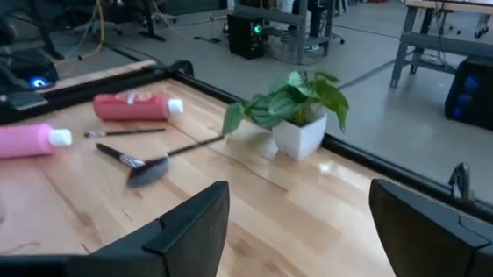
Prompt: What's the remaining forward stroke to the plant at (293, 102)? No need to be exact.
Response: 30 centimeters

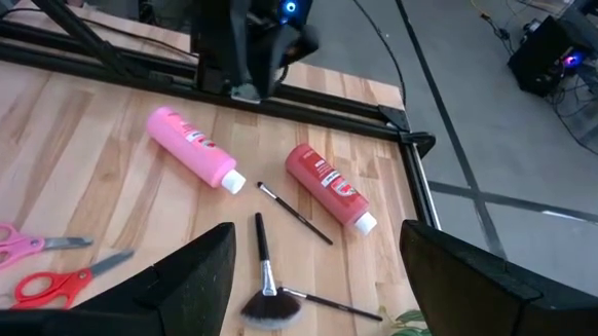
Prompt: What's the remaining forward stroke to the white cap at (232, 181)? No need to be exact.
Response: 33 centimeters

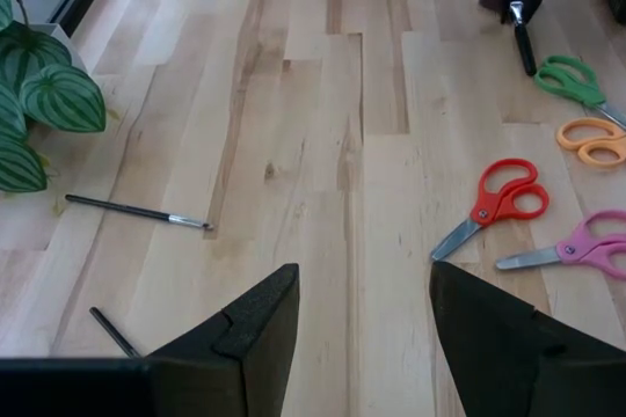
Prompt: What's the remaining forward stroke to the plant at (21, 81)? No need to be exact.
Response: 23 centimeters

